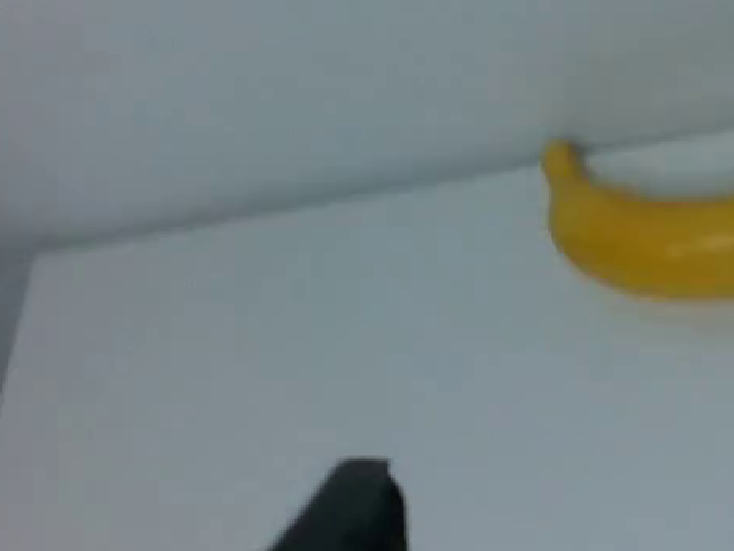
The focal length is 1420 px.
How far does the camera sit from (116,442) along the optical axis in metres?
0.560

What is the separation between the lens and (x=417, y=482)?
0.502 metres

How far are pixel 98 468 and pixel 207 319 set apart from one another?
6.9 centimetres

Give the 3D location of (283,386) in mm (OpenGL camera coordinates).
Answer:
(-31, -41, -546)

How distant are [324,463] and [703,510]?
13.9 cm

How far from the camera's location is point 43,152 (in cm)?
57.8

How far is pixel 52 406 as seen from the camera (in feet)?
1.908

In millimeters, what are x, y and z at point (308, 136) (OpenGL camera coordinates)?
(-23, 54, -559)

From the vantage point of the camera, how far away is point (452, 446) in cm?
50.5

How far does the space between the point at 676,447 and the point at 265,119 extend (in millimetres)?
201

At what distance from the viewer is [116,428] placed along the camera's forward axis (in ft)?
1.848

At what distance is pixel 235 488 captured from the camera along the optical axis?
0.529 meters

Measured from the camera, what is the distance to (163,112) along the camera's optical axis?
0.553 meters

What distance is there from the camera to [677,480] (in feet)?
1.531

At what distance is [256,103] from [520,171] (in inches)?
4.16

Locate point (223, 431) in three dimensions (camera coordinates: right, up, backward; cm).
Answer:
(-5.3, -5.8, -54.4)

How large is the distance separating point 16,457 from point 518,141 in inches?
8.97
